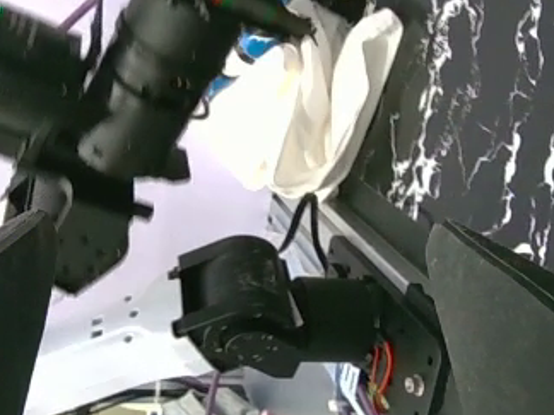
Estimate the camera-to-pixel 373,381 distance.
In camera coordinates, pixel 373,381 has a depth of 19.7 inches.
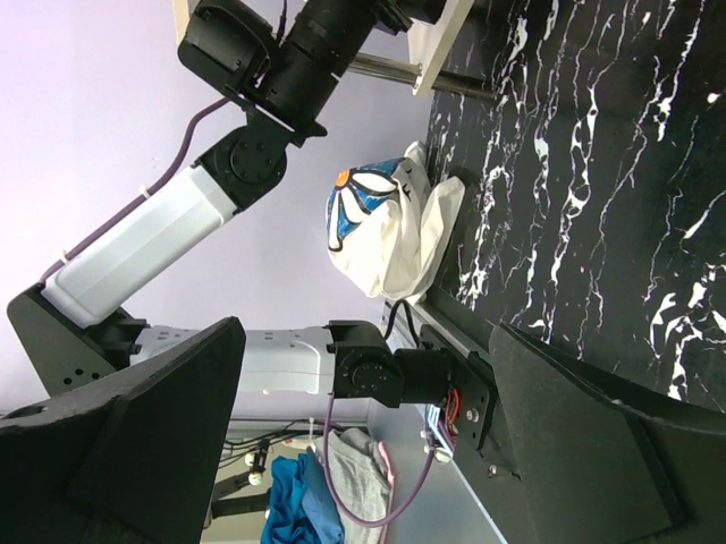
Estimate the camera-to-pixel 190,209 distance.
In camera coordinates, pixel 190,209 has a depth of 14.9 inches.
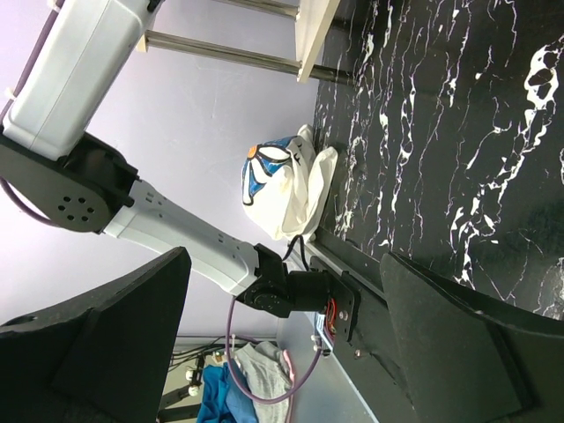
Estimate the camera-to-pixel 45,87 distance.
In camera coordinates, pixel 45,87 has a depth of 11.3 inches.
